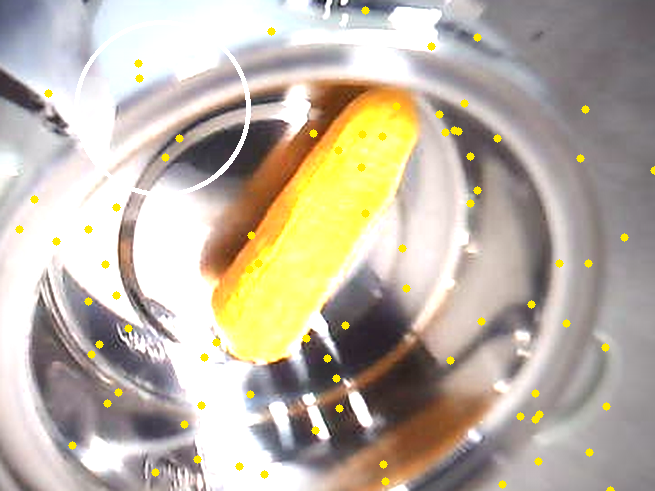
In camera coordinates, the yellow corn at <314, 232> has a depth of 32.6 cm.
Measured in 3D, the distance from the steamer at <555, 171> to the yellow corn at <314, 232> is 9.7 cm.
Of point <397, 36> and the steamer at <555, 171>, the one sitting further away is the steamer at <555, 171>.
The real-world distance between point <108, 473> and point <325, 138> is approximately 15.7 cm.
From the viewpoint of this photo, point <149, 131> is 24.0 cm away.
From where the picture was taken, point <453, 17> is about 27.3 cm away.
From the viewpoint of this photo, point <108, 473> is 32.1 cm away.
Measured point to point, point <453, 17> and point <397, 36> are 3.3 cm apart.
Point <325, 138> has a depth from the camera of 32.4 cm.
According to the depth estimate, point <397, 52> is 24.9 cm from the camera.
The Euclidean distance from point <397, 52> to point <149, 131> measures 7.8 cm.
